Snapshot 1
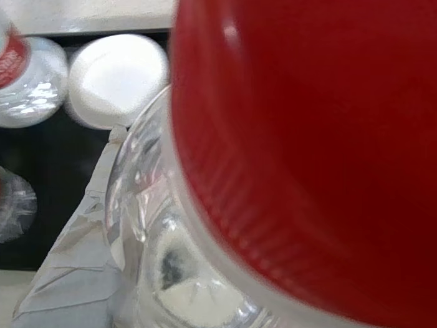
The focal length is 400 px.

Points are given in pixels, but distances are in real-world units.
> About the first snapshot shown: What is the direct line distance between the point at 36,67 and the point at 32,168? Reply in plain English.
Around 101mm.
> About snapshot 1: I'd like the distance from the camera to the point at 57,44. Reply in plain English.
Estimated at 434mm.
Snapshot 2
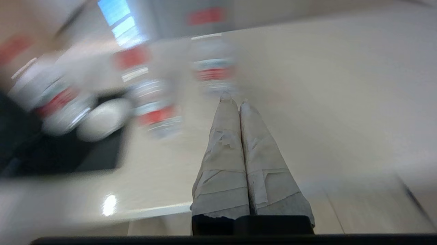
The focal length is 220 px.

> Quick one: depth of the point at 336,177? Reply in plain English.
It's roughly 408mm from the lens.
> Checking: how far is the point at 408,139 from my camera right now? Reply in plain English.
Looks like 441mm.
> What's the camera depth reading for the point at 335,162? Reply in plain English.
Maybe 426mm.
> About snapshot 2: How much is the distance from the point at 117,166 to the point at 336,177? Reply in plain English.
I'd say 437mm.
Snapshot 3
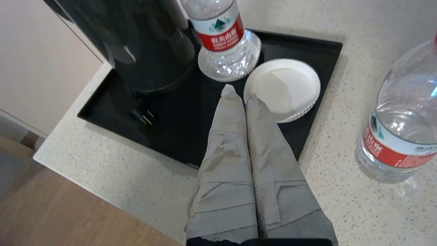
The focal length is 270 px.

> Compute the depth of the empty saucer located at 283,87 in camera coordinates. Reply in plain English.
Roughly 394mm.
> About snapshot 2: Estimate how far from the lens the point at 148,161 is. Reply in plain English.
Somewhere near 466mm.
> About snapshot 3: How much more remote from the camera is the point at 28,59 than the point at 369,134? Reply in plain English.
My estimate is 1000mm.
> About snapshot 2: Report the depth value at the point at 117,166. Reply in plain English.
It's 463mm away.
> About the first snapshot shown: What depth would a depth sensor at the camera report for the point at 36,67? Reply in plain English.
394mm from the camera.
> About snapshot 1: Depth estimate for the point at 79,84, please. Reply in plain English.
Approximately 406mm.
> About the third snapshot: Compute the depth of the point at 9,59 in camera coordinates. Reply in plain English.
I'd say 1192mm.
